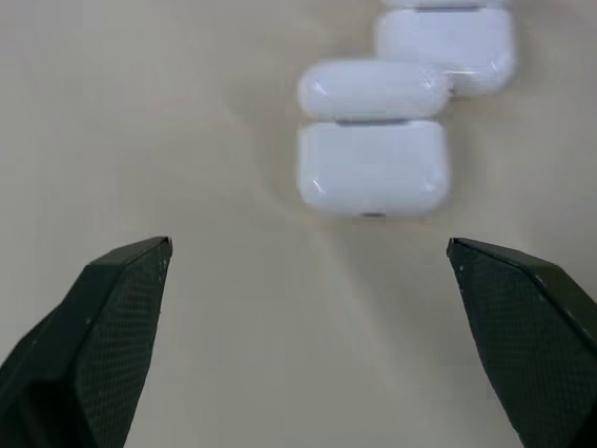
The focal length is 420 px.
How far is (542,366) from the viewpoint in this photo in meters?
0.069

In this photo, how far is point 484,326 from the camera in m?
0.088

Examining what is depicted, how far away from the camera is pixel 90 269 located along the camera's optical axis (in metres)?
0.071

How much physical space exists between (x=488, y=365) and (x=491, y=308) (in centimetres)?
1.2

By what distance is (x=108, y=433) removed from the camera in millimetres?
64

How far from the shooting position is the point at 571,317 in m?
0.064

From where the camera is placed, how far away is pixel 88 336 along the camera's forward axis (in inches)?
2.32

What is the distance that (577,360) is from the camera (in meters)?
0.062

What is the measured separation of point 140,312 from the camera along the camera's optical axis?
3.11 inches

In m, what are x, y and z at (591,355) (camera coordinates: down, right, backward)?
(0.019, 0.042, -0.060)

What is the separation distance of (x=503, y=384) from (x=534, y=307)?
19mm

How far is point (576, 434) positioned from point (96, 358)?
2.83 inches

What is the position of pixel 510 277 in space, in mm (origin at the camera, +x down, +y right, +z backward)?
(10, 39, -78)

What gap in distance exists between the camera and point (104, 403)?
0.206 feet

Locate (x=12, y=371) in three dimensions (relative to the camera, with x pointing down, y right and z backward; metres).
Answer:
(0.020, -0.040, -0.056)
